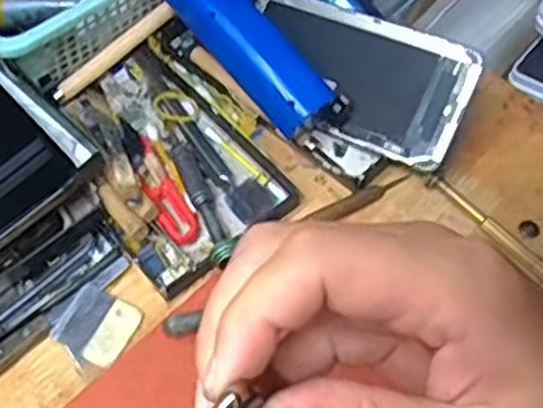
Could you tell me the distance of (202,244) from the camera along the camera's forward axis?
41.4 centimetres

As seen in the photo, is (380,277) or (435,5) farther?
(435,5)

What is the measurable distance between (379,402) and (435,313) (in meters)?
0.03

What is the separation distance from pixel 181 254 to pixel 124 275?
0.03m

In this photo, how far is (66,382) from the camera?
382mm

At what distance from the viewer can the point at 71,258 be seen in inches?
16.31

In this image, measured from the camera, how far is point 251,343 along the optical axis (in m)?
0.19

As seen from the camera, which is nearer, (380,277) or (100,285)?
(380,277)

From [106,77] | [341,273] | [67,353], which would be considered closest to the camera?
[341,273]

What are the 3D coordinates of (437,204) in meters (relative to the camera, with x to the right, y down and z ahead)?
(0.095, 0.000, 0.430)

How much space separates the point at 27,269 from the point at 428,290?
27.7cm

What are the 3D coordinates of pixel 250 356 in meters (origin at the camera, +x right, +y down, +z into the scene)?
(-0.005, 0.039, 0.188)

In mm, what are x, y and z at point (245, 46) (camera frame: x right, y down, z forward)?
(-15, -92, 422)

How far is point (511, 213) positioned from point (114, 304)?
22.7 cm

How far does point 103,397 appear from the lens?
1.235ft

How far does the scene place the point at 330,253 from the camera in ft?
0.62

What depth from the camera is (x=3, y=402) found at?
0.38 meters

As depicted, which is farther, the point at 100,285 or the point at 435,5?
the point at 435,5

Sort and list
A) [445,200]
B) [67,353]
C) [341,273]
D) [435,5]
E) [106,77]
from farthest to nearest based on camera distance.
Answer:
[435,5] → [106,77] → [445,200] → [67,353] → [341,273]

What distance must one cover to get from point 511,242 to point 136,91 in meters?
0.25

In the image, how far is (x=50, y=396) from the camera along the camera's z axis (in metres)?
0.38

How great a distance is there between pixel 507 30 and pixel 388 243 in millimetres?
520

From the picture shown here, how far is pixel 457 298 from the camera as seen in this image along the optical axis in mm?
189
